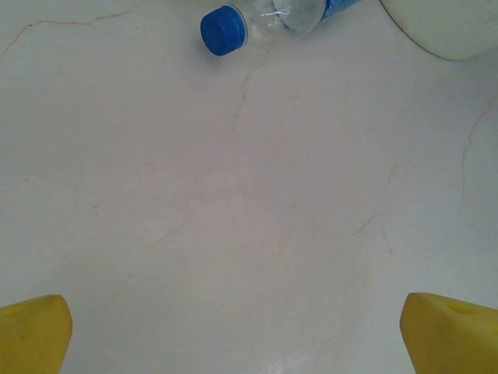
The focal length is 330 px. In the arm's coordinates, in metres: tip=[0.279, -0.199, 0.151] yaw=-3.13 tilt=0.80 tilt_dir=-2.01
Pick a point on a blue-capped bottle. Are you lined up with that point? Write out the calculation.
Blue-capped bottle: at (288, 12)
Spot straight below the gripper: (149, 291)
Offset right in the image ≈ 0.093 m
Offset up in the image ≈ 0.216 m
Image right, in the arm's axes = (cos(yaw), sin(yaw)) = (cos(-3.13), sin(-3.13)) = (-1.000, -0.012)
Image up, in the arm's axes = (-sin(yaw), cos(yaw)) = (0.012, -1.000)
Move = offset right * image right + offset up * image up = 0.093 * (-1.000, -0.012) + 0.216 * (0.012, -1.000) = (-0.090, -0.217) m
New position = tip + move = (0.279, -0.199) + (-0.090, -0.217) = (0.189, -0.416) m
Distance to move = sqrt((-0.090)^2 + (-0.217)^2) = 0.235 m
Lined up (within 0.02 m)? 0.235 >= 0.02, so no
